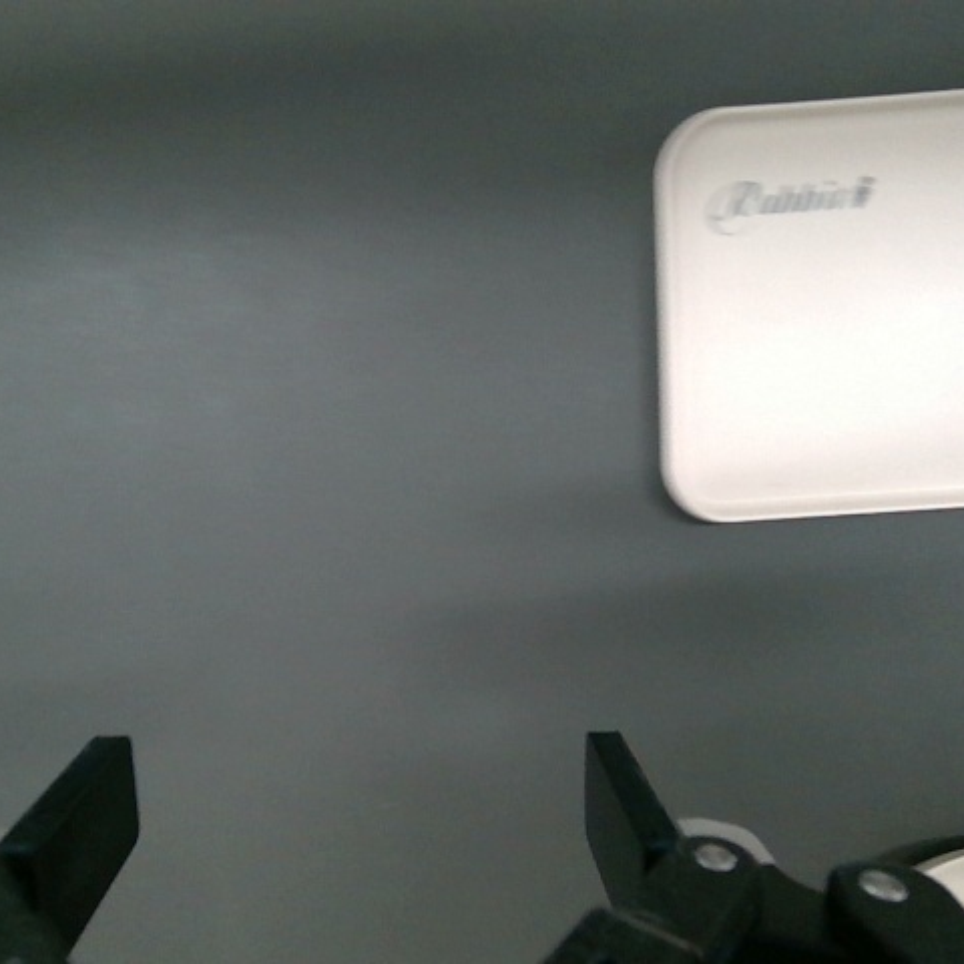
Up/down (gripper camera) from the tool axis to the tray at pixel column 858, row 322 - up
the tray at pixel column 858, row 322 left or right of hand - right
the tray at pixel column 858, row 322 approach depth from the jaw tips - 278 millimeters
